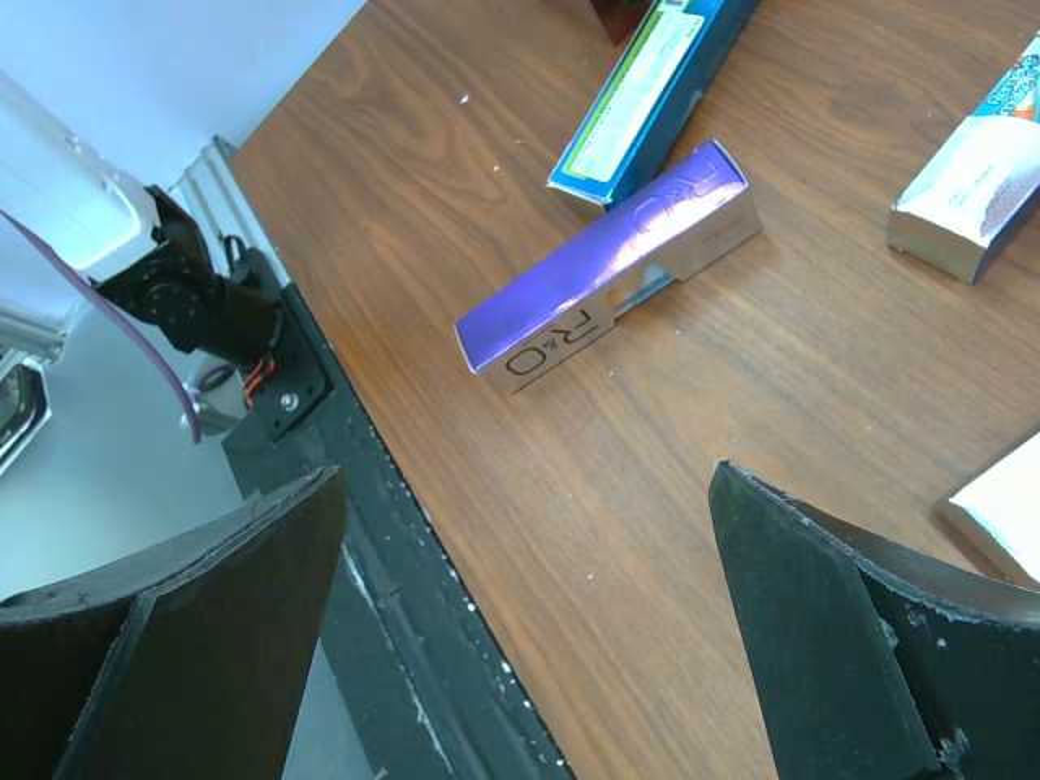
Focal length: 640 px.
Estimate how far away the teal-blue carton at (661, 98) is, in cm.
40.7
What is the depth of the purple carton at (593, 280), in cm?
35.6
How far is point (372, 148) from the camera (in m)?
0.571
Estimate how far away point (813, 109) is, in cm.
38.2
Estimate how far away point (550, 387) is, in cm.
41.3
